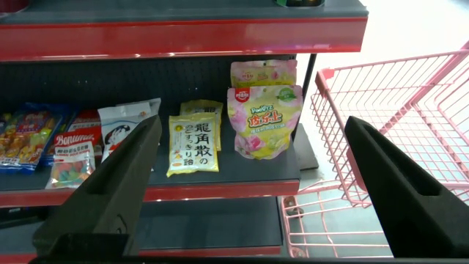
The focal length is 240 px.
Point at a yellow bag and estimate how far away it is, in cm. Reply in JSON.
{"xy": [193, 155], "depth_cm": 62.2}
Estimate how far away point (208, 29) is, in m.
0.269
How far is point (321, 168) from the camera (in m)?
1.232
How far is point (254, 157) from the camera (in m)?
0.639
